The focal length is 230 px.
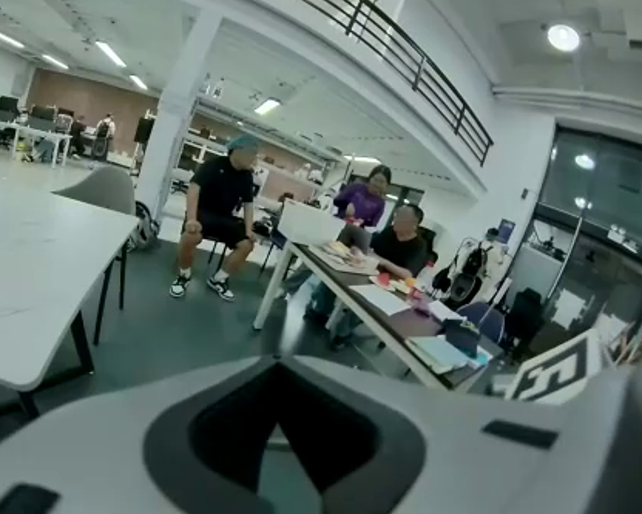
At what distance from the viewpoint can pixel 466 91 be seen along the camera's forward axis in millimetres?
3140

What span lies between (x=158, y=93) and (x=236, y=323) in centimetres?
460.7

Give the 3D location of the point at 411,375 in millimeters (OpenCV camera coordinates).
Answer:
(813, 1041, 1934)

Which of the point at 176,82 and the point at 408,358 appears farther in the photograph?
the point at 176,82

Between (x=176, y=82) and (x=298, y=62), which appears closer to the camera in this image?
(x=176, y=82)

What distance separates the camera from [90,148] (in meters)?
2.87

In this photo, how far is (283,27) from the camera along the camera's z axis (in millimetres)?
1655

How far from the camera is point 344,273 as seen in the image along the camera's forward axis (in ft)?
3.78

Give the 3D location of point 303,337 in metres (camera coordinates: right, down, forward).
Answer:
(-0.132, 0.650, 1.837)

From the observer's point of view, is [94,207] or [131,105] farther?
[131,105]

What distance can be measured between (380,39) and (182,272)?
11.108 feet

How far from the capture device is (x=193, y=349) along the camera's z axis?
116.1 centimetres

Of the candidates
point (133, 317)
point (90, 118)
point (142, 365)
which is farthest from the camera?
point (90, 118)

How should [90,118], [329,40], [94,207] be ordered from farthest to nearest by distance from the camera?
[90,118], [329,40], [94,207]

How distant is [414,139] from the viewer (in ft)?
10.29

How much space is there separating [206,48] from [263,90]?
6.393 feet

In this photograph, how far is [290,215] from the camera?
131.5 centimetres

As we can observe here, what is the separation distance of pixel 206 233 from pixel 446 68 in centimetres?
405.5

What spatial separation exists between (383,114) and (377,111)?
0.330 ft

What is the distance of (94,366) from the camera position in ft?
2.32

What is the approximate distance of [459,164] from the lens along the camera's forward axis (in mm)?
3717

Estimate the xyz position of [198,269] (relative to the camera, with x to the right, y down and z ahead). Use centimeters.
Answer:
(-111.4, 12.5, 193.9)

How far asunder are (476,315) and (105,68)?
6498 mm
